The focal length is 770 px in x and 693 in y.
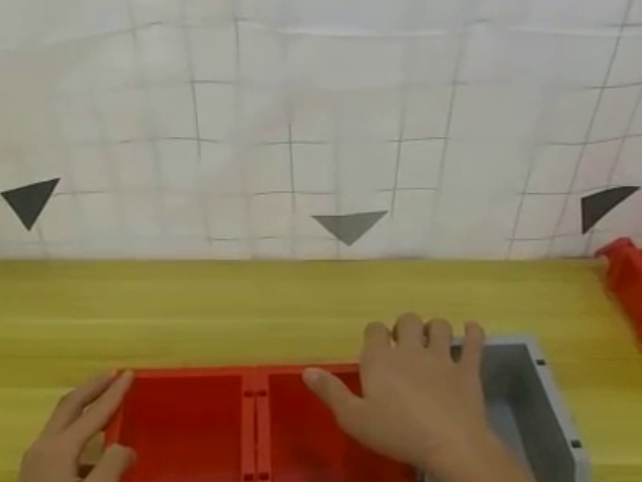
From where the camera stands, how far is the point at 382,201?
0.787 meters

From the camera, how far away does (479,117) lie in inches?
28.52

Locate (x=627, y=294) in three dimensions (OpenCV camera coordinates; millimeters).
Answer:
(292, 56, 758)

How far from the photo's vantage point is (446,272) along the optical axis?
2.726ft

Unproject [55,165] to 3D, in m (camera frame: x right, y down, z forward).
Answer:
(-0.260, -0.082, 0.744)

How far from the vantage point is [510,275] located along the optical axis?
32.71 inches

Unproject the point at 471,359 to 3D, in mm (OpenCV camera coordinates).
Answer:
(107, 94, 568)

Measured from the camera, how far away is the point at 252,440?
21.55 inches

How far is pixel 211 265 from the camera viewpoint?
2.750 ft

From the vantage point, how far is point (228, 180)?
76.4 cm

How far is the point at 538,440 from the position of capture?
24.03 inches

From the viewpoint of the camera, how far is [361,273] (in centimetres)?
83.0
